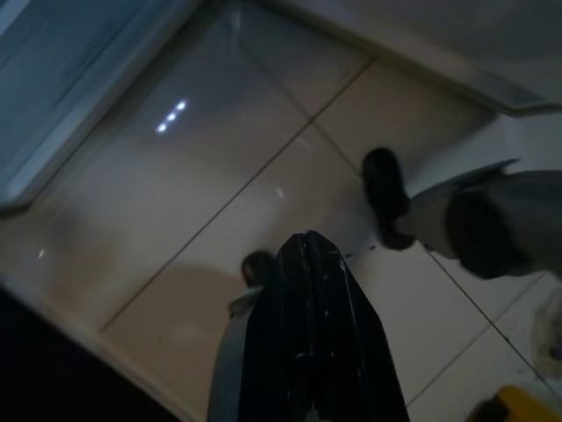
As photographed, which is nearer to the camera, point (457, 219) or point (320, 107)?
point (457, 219)

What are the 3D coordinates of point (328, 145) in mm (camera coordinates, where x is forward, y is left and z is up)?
(617, -74, 112)

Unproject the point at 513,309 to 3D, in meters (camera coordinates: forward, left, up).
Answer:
(0.705, -0.446, -0.192)

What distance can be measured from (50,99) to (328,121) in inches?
15.72

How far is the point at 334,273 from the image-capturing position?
0.273 ft

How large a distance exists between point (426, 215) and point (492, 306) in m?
0.403

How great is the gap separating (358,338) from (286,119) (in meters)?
0.559

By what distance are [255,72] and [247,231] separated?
0.262 meters

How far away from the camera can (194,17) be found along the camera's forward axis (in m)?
0.547

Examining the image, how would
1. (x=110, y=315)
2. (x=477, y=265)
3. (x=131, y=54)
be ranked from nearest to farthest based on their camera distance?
(x=477, y=265) < (x=131, y=54) < (x=110, y=315)

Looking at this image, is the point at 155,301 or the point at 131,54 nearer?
the point at 131,54

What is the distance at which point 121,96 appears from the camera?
545 millimetres

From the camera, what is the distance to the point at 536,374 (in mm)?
747

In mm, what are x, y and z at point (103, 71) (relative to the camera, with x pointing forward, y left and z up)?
(454, 231, 176)

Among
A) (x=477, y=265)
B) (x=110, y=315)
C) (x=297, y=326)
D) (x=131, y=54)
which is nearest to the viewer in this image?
(x=297, y=326)

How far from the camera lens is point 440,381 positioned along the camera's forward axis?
27.99 inches

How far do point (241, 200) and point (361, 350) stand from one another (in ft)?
1.813

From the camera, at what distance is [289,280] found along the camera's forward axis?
8.3 centimetres

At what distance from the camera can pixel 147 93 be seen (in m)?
0.553

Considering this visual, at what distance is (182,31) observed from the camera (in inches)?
21.43

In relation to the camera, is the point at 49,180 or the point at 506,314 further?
the point at 506,314

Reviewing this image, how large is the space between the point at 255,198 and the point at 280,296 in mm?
540

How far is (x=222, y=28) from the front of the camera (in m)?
0.560
